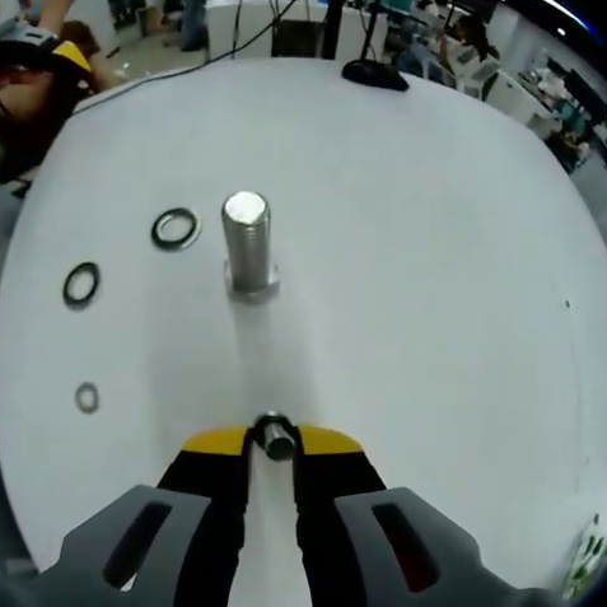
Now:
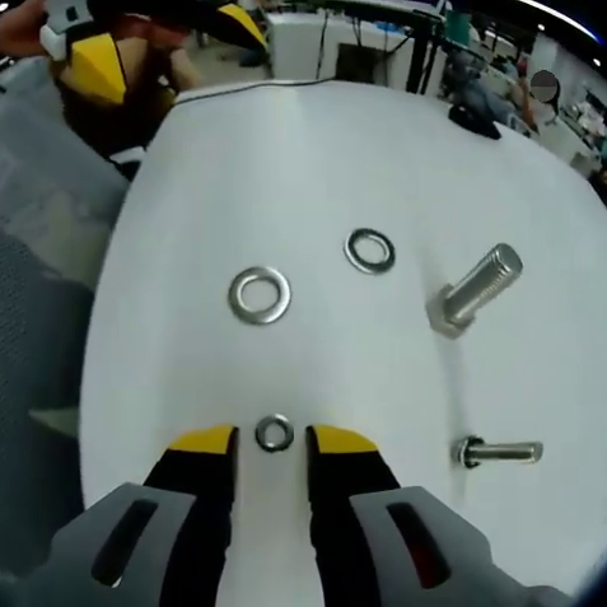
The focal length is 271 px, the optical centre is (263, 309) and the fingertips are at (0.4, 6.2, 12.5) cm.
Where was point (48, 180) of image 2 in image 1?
out of view
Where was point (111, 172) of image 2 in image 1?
[7, 197]
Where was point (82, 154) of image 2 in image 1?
out of view
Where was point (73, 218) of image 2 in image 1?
out of view
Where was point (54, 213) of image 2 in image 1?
out of view
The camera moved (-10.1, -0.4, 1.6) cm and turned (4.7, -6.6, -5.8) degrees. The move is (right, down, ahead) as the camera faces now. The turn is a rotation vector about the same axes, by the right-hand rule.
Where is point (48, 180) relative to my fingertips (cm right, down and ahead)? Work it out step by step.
Match in image 1: out of view, so can't triangulate
Depth: about 15.4 cm
Right of the camera: about -18.0 cm
Down from the camera: about -10.9 cm
From the fingertips = (right, down, depth) - fingertips = (-18.0, -10.9, 15.4) - (0.4, 6.2, 12.5) = (-18.4, -17.1, 2.9) cm
Is that point where the fingertips would close? no
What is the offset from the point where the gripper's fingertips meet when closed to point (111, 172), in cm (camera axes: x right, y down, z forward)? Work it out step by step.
Match in image 1: (7, 197)
Lens distortion: too large to triangulate
Depth: about 20.1 cm
Right of the camera: about -14.2 cm
Down from the camera: about -12.8 cm
From the fingertips = (right, down, depth) - fingertips = (-14.2, -12.8, 20.1) - (0.4, 6.2, 12.5) = (-14.6, -19.0, 7.6) cm
Is that point where the fingertips would close? no
